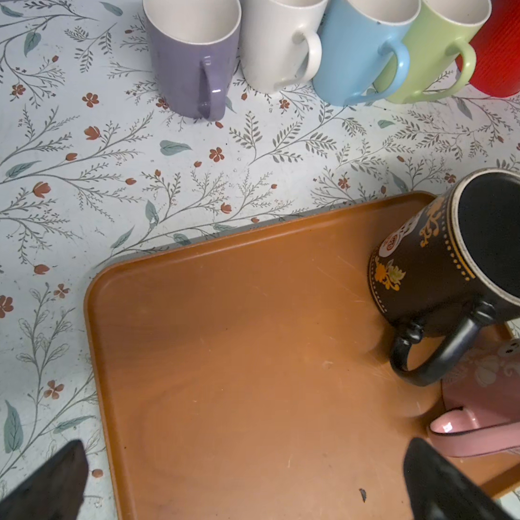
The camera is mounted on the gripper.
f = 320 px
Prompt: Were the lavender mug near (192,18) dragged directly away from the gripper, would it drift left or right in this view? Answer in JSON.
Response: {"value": "left"}

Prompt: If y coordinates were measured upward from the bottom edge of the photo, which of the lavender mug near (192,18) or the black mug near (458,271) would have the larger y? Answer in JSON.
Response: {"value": "the lavender mug"}

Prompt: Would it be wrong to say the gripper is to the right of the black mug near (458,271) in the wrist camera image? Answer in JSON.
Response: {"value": "yes"}

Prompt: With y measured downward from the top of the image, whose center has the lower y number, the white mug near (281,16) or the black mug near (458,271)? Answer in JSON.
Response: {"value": "the white mug"}

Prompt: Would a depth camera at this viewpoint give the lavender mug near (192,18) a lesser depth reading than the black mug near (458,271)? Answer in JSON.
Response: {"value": "no"}

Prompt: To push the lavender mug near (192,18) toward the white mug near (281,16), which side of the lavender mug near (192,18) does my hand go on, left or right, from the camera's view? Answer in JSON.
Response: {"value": "left"}

